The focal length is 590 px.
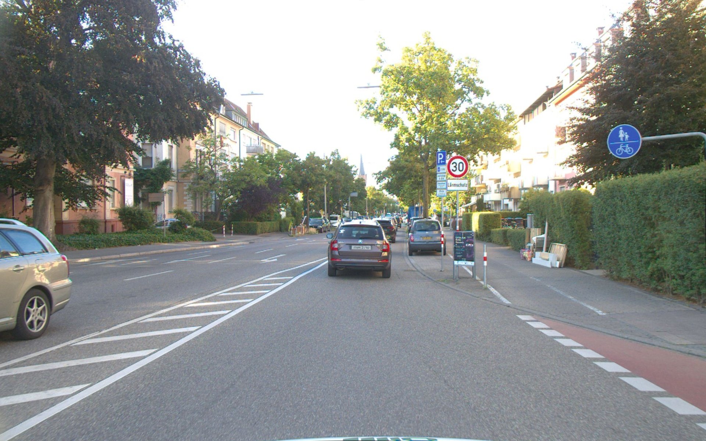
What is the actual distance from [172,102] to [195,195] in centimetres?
2800

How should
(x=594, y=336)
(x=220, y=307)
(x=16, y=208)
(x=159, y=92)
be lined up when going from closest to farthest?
(x=594, y=336), (x=220, y=307), (x=159, y=92), (x=16, y=208)

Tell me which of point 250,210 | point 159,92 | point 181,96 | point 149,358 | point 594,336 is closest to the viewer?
point 149,358

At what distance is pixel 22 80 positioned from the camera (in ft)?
76.8

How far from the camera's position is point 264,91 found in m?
32.3

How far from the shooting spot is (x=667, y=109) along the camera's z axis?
63.3 ft

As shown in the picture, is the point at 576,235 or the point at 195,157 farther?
the point at 195,157

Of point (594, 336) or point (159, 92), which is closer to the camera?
point (594, 336)

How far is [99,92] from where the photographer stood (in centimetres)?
2546

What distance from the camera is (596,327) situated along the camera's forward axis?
9.07m

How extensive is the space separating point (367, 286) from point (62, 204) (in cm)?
2661

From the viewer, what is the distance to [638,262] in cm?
1325

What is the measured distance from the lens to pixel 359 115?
33.7 metres

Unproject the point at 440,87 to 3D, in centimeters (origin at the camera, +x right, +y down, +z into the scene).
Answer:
(372, -564, 2714)

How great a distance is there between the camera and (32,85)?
23413mm

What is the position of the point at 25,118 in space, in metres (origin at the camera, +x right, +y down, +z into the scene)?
(-12.53, -3.54, 22.35)

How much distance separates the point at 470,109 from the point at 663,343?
2264 centimetres

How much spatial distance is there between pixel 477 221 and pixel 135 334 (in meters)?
32.6

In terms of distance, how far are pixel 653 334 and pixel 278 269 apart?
11582mm

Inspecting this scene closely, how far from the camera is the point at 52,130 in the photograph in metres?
24.6

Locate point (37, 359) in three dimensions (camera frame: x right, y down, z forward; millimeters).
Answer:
(-3484, 1479, 6435)

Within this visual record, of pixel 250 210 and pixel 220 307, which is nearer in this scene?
pixel 220 307

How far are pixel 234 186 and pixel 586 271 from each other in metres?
39.4
